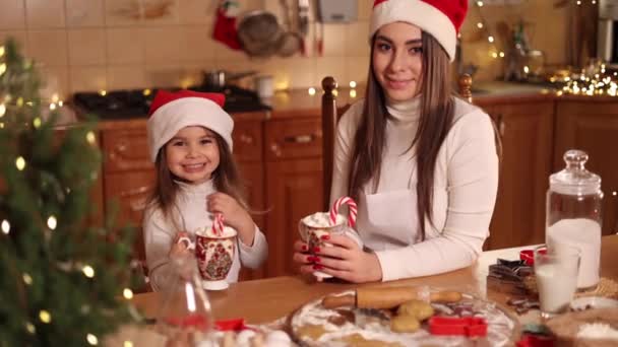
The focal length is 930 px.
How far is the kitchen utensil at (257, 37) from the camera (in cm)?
380.7
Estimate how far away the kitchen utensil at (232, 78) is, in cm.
368.6
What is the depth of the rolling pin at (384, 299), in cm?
150.8
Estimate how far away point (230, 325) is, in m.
1.444
